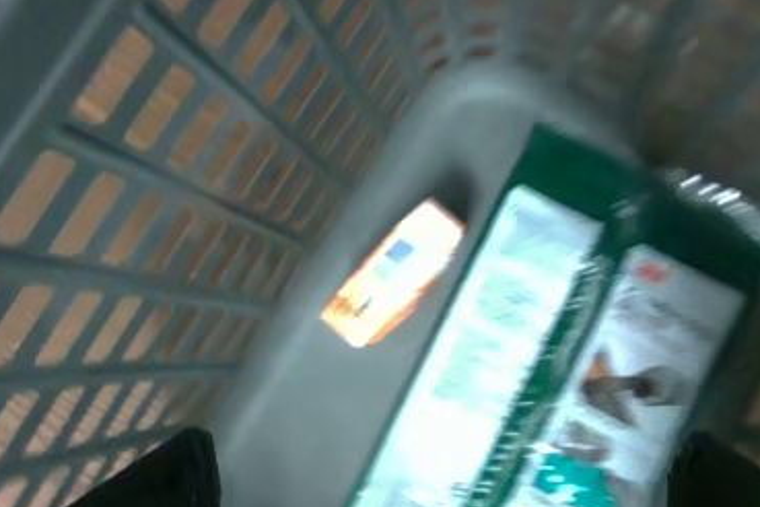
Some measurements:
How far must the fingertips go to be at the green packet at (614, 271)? 262 millimeters.
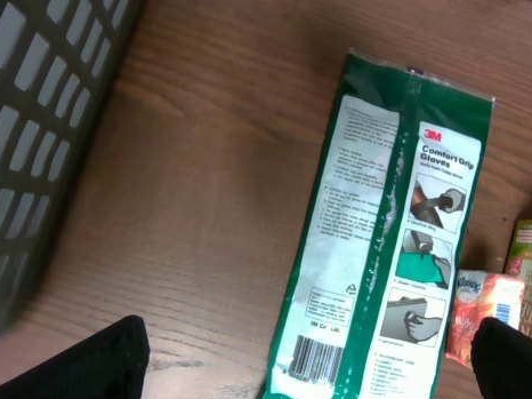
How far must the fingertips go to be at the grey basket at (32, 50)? 178 millimeters.
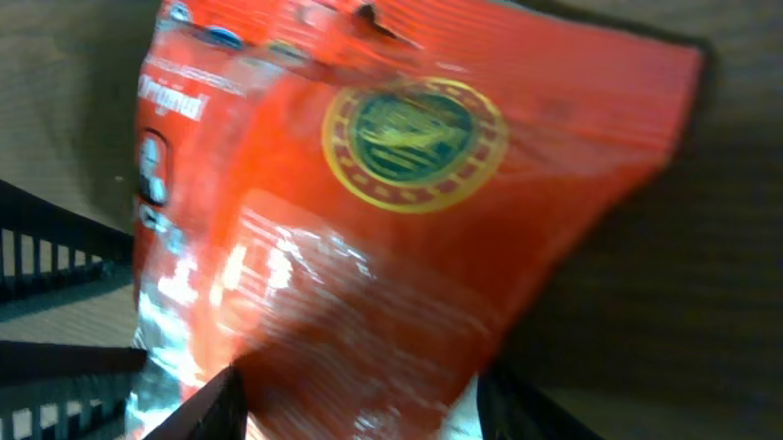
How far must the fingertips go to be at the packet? 55 millimeters.
